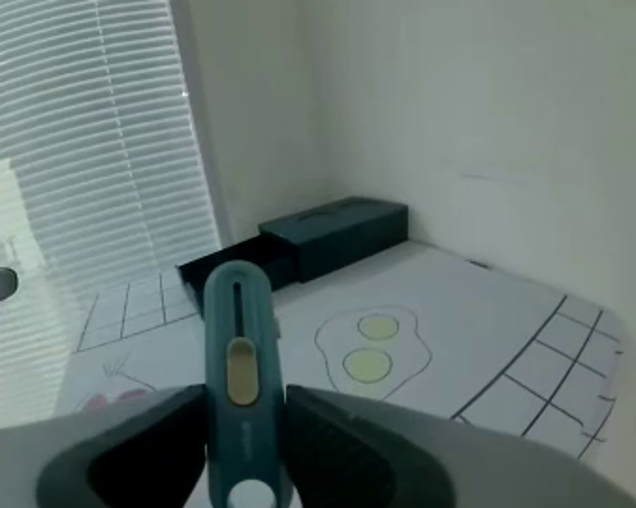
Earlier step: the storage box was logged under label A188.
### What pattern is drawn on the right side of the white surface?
A grid of dark lines is drawn there, making rows of boxes.

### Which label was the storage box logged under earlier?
The storage box was logged under label A188.

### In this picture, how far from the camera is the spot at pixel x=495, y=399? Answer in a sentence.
Measured from the camera, the spot at pixel x=495, y=399 is 8 in away.

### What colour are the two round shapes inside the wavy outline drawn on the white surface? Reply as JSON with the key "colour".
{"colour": "yellow-green"}

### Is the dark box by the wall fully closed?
No, it's partly open.

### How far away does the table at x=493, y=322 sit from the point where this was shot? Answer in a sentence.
Judging by eye, the table at x=493, y=322 is 12 in from the camera.

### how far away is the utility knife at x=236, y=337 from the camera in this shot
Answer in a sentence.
Judging by eye, the utility knife at x=236, y=337 is 4 in from the camera.

